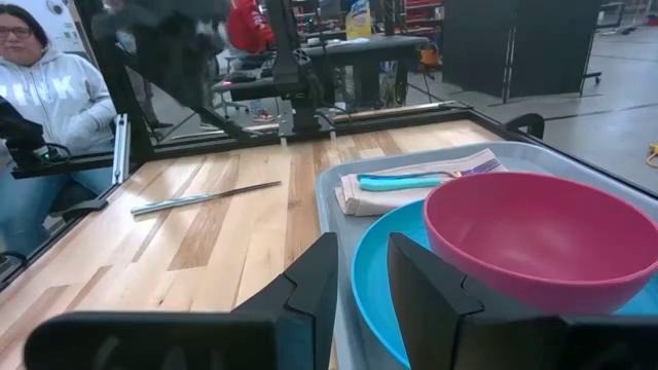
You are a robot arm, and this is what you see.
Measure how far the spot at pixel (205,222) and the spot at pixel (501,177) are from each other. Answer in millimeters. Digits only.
369

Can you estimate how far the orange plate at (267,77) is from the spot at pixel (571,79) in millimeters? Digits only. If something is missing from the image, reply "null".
null

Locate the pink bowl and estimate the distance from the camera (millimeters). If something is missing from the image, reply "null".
(535,231), 300 mm

